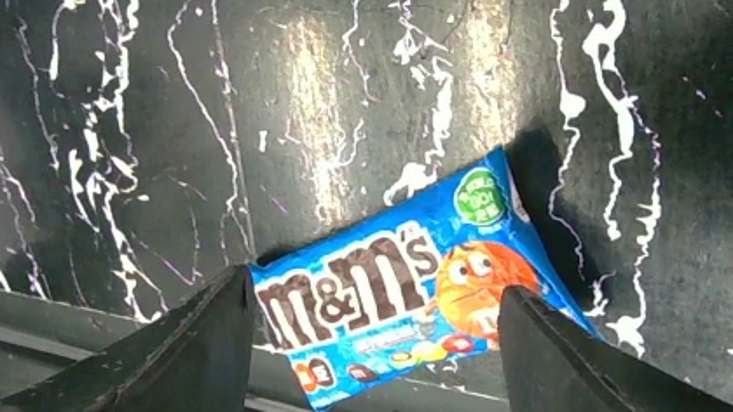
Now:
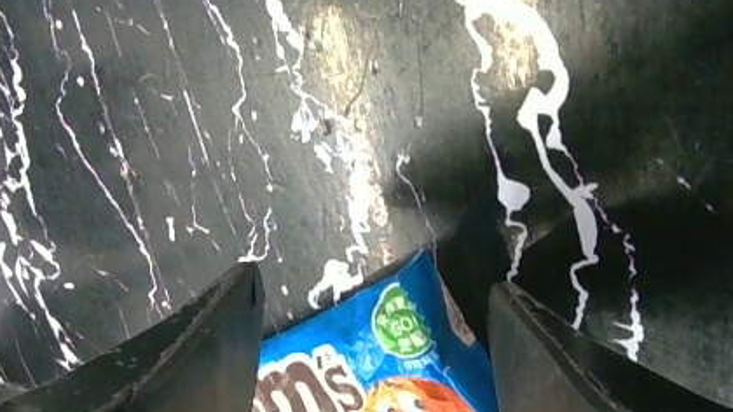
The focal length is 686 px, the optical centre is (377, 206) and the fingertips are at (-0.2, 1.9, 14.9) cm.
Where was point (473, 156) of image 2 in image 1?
[544, 76]
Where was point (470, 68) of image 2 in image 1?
[550, 8]
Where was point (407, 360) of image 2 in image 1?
[482, 227]
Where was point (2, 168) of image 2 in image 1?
[96, 89]
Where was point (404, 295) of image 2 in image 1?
[485, 175]
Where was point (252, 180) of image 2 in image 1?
[349, 97]
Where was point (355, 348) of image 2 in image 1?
[436, 221]
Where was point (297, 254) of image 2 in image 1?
[380, 158]
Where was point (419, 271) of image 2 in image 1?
[493, 163]
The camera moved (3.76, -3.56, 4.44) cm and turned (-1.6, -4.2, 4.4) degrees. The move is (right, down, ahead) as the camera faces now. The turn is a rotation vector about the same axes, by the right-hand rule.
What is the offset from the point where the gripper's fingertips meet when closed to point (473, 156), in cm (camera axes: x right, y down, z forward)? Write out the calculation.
Same point in image 1: (544, 76)
Lens distortion: small
With the camera's turn undone = (544, 76) rotated by (1.6, 4.2, -4.4) degrees = (588, 38)
Parallax in y = 38 - 156 = -118 px
Pixels from centre = 38 - 206 = -168 px
Depth = (focal length · move down - pixels from centre · move ahead) / parallax = (686 · (-3.56) - (-168) · 4.44) / (-118) = (-2442.16 - (-745.92)) / (-118) = -1696.24 / (-118) = 14.4 cm
Right of the camera = (x - centre x) · depth / focal length = (473 - 377) · 14.4 / 686 = 2.0 cm
Down from the camera = (y - centre y) · depth / focal length = (156 - 206) · 14.4 / 686 = -1.0 cm
From the fingertips = (right, down, depth) - fingertips = (2.0, -1.0, 14.4) - (-0.2, 1.9, 14.9) = (2.2, -2.9, -0.5) cm
Would closing now pinch that exact spot? no
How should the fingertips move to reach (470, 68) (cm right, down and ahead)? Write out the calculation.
Same point in image 1: (550, 8)
Lens distortion: small
With the camera's turn undone = (550, 8) rotated by (1.6, 4.2, -4.4) degrees = (589, -32)
Parallax in x = 589 - 470 = 119 px
Pixels from centre = 589 - 377 = 212 px
Depth = (focal length · move right - pixels from centre · move ahead) / parallax = (686 · 3.76 - 212 · 4.44) / 119 = (2579.36 - 941.28) / 119 = 1638.08 / 119 = 13.8 cm
Right of the camera = (x - centre x) · depth / focal length = (470 - 377) · 13.8 / 686 = 1.9 cm
Down from the camera = (y - centre y) · depth / focal length = (68 - 206) · 13.8 / 686 = -2.8 cm
From the fingertips = (right, down, depth) - fingertips = (1.9, -2.8, 13.8) - (-0.2, 1.9, 14.9) = (2.1, -4.7, -1.1) cm
Would closing now pinch that exact spot? no
